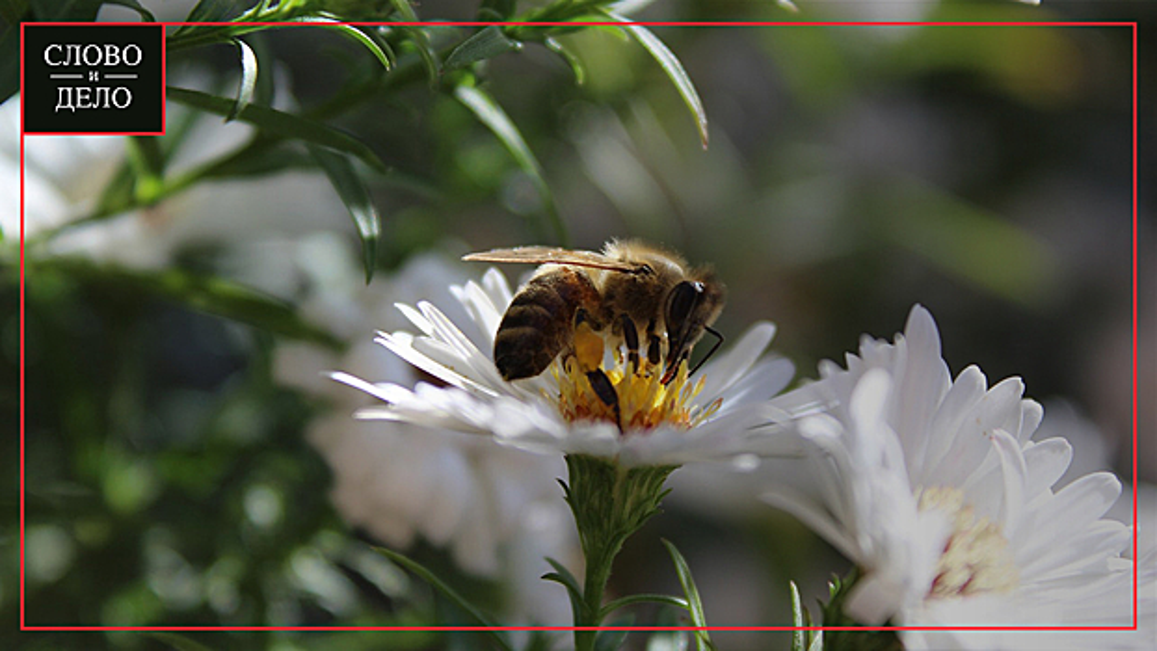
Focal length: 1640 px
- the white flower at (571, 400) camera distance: 10.4 centimeters
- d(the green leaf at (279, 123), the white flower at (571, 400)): 2.5 centimeters
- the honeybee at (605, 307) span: 1.4 centimeters
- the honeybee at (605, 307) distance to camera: 10.7 centimeters
